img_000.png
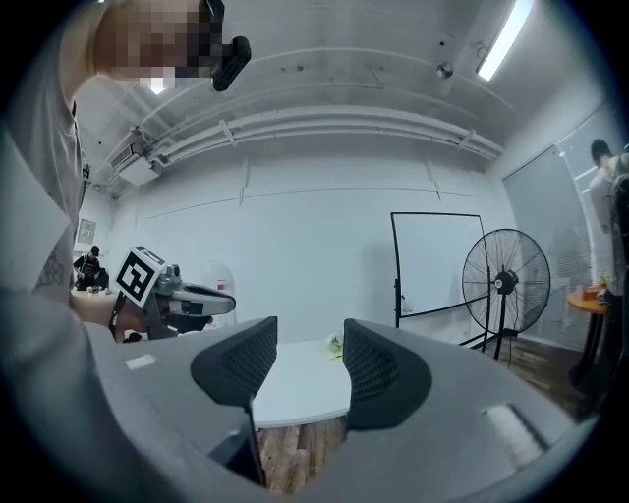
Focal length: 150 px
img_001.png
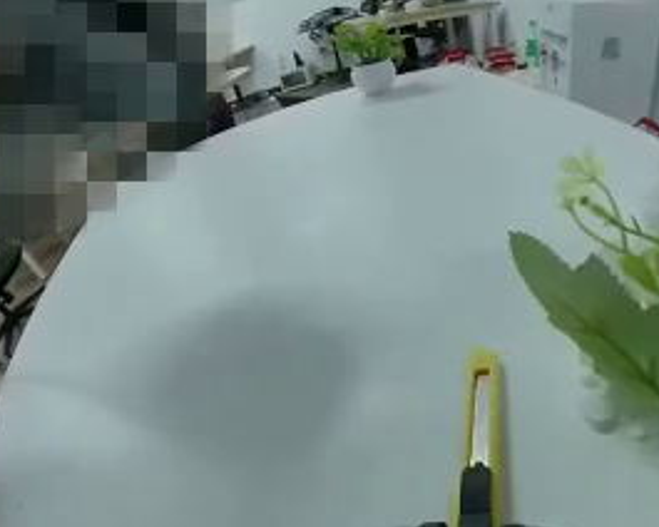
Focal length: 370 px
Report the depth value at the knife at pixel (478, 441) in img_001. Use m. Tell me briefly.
0.1 metres, roughly.
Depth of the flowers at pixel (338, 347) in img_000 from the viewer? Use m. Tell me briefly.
0.7 metres or so.
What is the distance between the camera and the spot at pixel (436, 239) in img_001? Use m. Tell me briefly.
0.2 metres.
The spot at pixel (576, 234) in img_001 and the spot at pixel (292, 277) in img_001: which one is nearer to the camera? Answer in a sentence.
It looks like the spot at pixel (576, 234) in img_001 is nearer.
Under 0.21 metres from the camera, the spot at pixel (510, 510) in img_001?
yep
